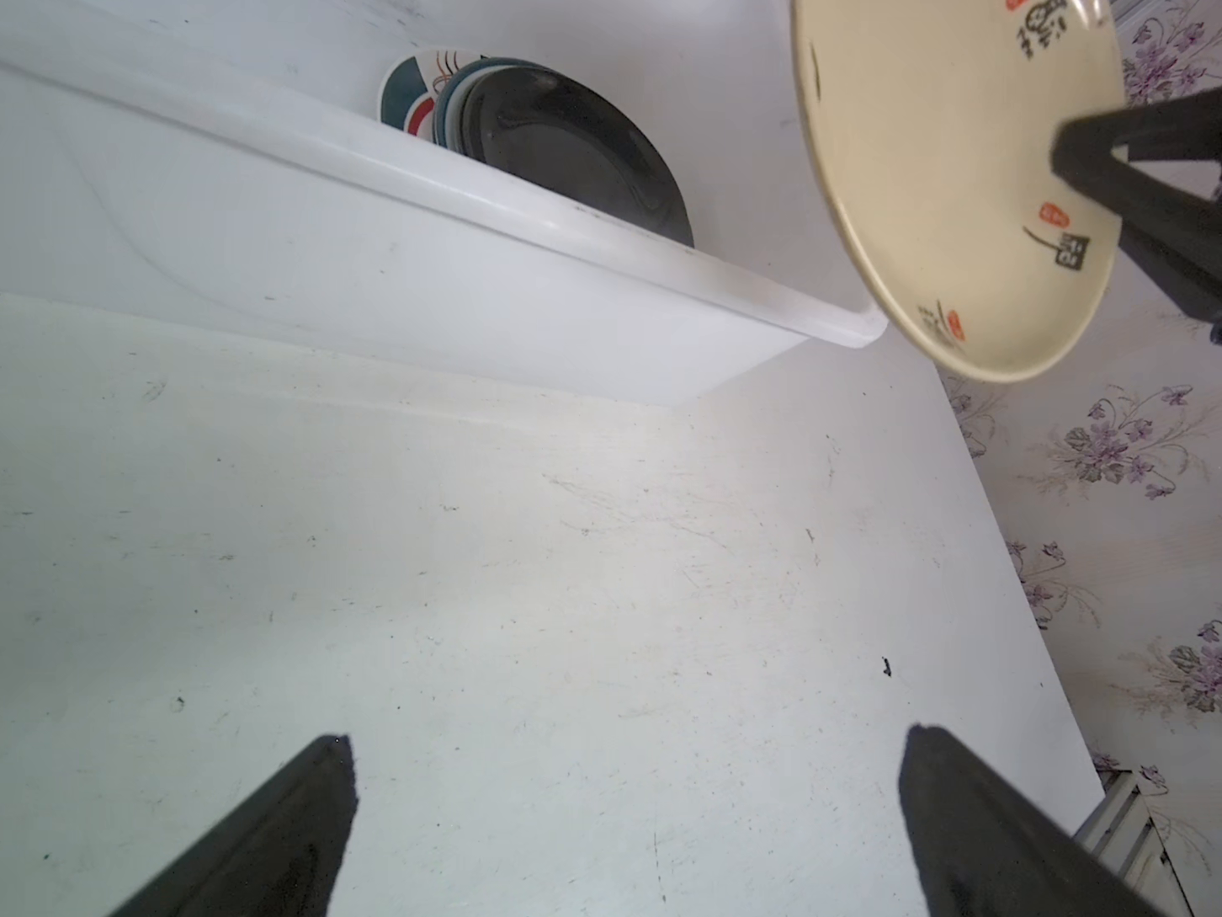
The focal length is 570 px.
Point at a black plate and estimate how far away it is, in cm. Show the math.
Pixel: (540, 128)
Edge pixels: (467, 95), (675, 182)
Size in the image = sqrt((675 - 467)^2 + (182 - 95)^2) = 225 px
Actual size: about 14.3 cm
Distance = focal length * actual size / size in the image = 570 * 14.3 / 225 = 36.2 cm
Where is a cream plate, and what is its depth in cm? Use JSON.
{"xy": [956, 44], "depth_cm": 18.2}
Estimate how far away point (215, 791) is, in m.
0.192
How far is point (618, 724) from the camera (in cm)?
28.7
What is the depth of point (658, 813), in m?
0.283
